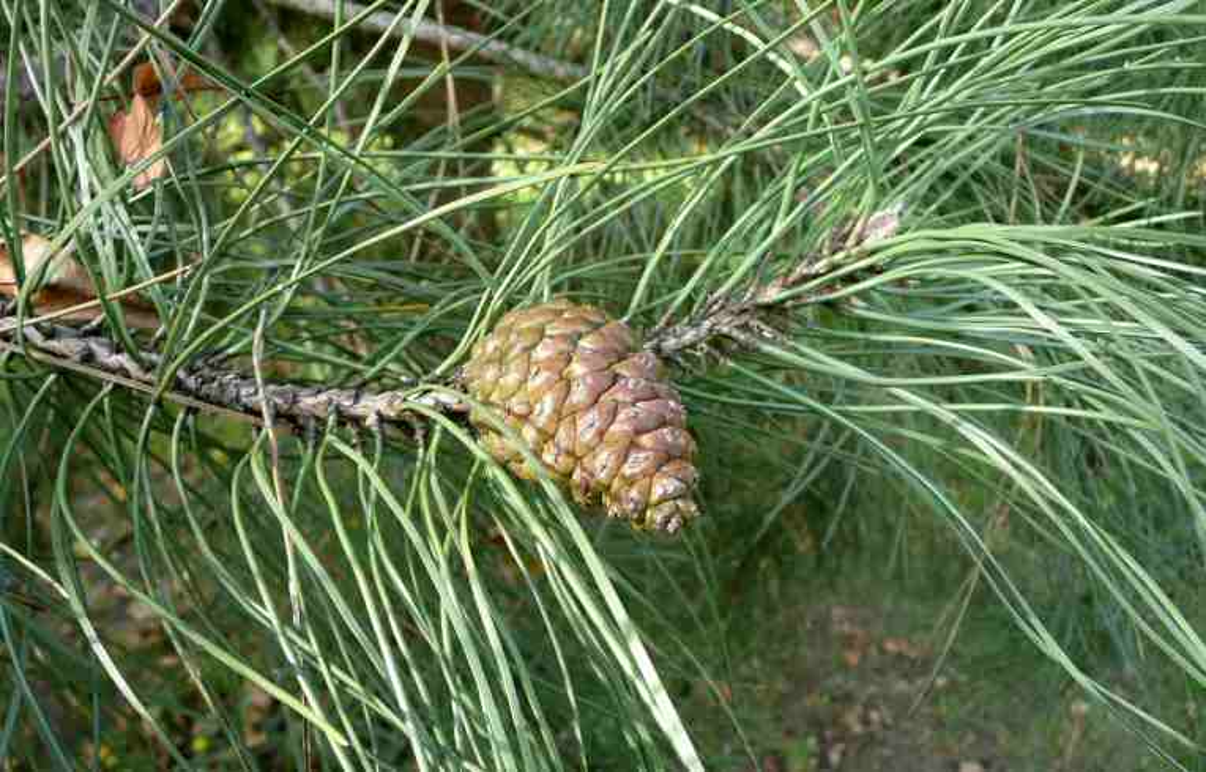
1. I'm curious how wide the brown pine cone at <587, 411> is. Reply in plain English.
Just about 51 millimetres.
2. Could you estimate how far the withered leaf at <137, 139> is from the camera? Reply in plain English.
The depth is 592 millimetres.
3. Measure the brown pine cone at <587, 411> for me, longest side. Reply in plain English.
I make the brown pine cone at <587, 411> about 81 millimetres.
